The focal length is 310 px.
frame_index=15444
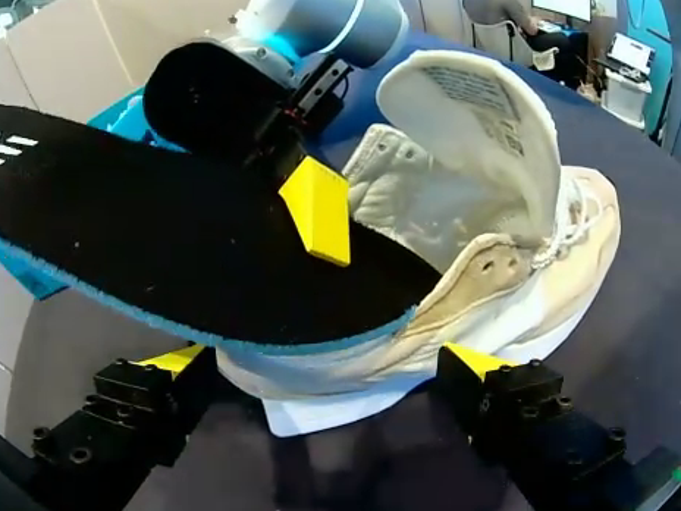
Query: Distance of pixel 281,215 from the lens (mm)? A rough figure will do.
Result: approx. 109 millimeters
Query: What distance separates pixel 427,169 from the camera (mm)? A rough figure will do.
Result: approx. 142 millimeters
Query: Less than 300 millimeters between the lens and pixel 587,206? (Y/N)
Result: Y
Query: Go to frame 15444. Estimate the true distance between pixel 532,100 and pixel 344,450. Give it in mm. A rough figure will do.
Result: approx. 187 millimeters
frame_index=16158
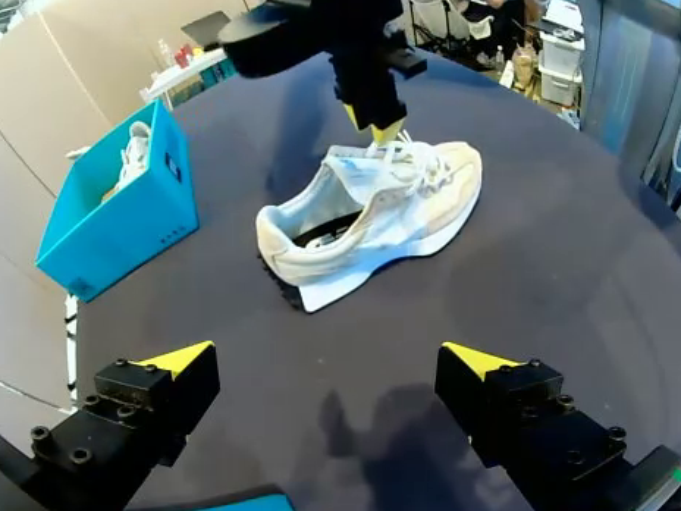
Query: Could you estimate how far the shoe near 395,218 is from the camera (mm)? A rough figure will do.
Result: approx. 299 millimeters
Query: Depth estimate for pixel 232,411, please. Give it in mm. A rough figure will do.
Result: approx. 300 millimeters
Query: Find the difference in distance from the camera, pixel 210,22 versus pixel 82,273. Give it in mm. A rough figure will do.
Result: approx. 819 millimeters
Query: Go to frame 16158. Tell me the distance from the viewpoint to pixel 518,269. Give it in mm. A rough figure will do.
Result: approx. 310 millimeters
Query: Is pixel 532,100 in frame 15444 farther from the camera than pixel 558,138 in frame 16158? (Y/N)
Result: N
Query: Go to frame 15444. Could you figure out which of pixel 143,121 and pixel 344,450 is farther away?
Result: pixel 143,121
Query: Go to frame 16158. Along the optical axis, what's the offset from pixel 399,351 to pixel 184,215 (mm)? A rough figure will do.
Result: approx. 145 millimeters
